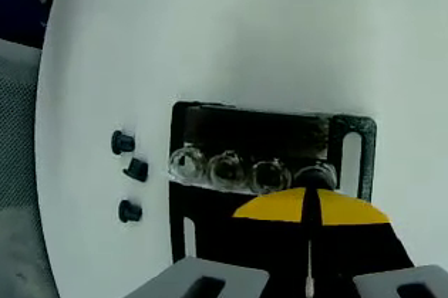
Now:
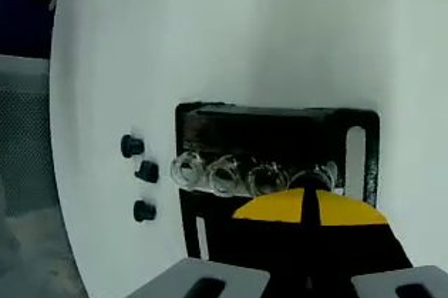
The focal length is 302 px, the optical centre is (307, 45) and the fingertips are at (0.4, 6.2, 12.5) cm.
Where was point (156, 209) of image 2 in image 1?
[142, 210]
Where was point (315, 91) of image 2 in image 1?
[312, 97]
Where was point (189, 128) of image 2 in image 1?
[191, 122]
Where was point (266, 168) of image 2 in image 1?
[269, 163]
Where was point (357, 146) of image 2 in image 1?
[353, 152]
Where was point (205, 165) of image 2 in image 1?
[205, 160]
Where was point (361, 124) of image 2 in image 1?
[358, 130]
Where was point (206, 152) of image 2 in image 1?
[206, 147]
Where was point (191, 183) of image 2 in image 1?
[188, 179]
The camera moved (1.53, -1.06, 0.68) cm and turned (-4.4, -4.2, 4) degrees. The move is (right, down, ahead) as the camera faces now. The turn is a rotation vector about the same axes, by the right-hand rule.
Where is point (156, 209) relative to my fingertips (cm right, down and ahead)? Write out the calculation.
Same point in image 1: (142, 210)
Lens distortion: large, but it has little effect on this depth
Without the rotation = (142, 210) rotated by (4.4, 4.2, -4) degrees = (185, 186)
Parallax in x = 185 − 156 = 29 px
Pixels from centre = 185 − 307 = -122 px
Depth = (focal length × move right − pixels from centre × move ahead) ÷ parallax = (302 × 1.53 − (-122) × 0.68) ÷ 29 = (462.06 − (-82.96)) ÷ 29 = 545.02 ÷ 29 = 18.8 cm
Right of the camera ≈ -11.8 cm
Down from the camera ≈ 12.8 cm
Offset = (right, down, depth) − fingertips = (-11.8, 12.8, 18.8) − (0.4, 6.2, 12.5) = (-12.2, 6.6, 6.3) cm
Would closing now pinch that exact spot? no
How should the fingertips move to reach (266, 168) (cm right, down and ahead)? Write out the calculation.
Same point in image 1: (269, 163)
Lens distortion: small
Without the rotation = (269, 163) rotated by (4.4, 4.2, -4) degrees = (299, 138)
Parallax in x = 299 − 266 = 33 px
Pixels from centre = 299 − 307 = -8 px
Depth = (focal length × move right − pixels from centre × move ahead) ÷ parallax = (302 × 1.53 − (-8) × 0.68) ÷ 33 = (462.06 − (-5.44)) ÷ 33 = 467.5 ÷ 33 = 14.2 cm
Right of the camera ≈ -2.1 cm
Down from the camera ≈ 6.2 cm
Offset = (right, down, depth) − fingertips = (-2.1, 6.2, 14.2) − (0.4, 6.2, 12.5) = (-2.5, 0.0, 1.7) cm
Would closing now pinch that exact spot? no
